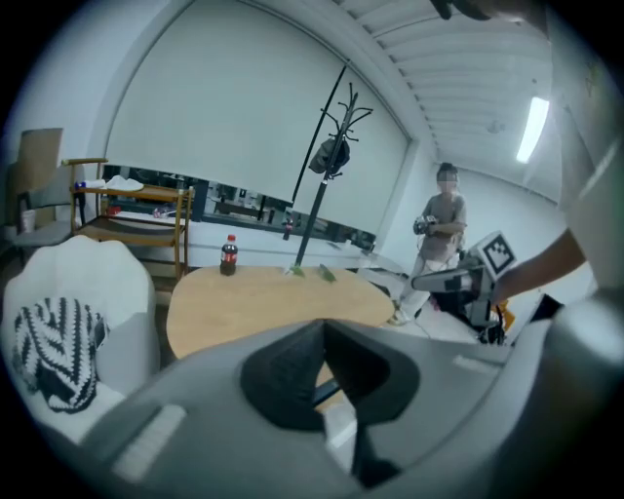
Input: Depth reading at point <269, 225>? Give it in m. Roughly is fine.
Output: 1.55 metres
Input: Report the point-to-point distance between point <272, 284> and point <263, 150>. Give it in m. Roughly is fine.
Output: 1.12 metres
Input: Is point <196, 290> more in the foreground than point <272, 284>?
Output: yes
Input: farther from camera: point <305, 234> or point <340, 227>?
Output: point <340, 227>
Input: camera to point <263, 150> distance pls
Give it in m. Roughly is fine.
Output: 1.08 metres
